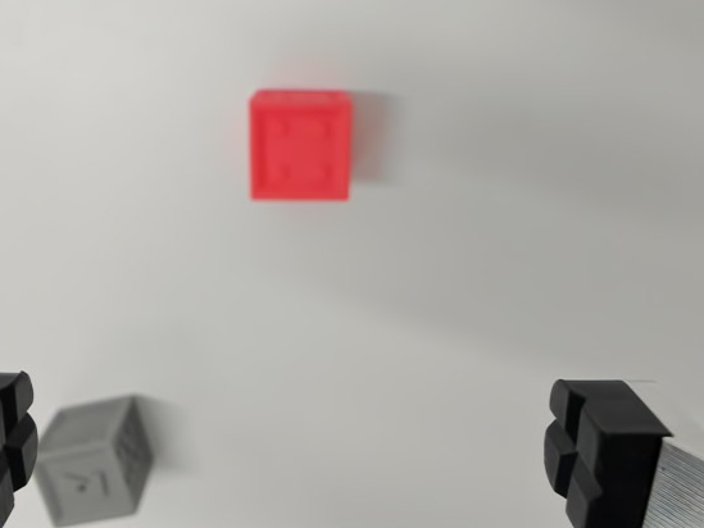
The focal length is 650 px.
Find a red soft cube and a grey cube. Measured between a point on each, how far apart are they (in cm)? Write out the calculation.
Red soft cube: at (300, 127), depth ≈ 34.3 cm
Grey cube: at (95, 456), depth ≈ 39.7 cm
Gap across the image ≈ 23.0 cm
Depth gap = 39.7 - 34.3 = 5.4 cm
Total distance = sqrt(gap across the image^2 + depth gap^2) = sqrt(23.0^2 + 5.4^2) = 23.6 cm
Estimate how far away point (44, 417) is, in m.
0.447
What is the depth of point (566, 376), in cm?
43.6
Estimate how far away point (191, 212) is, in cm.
40.7
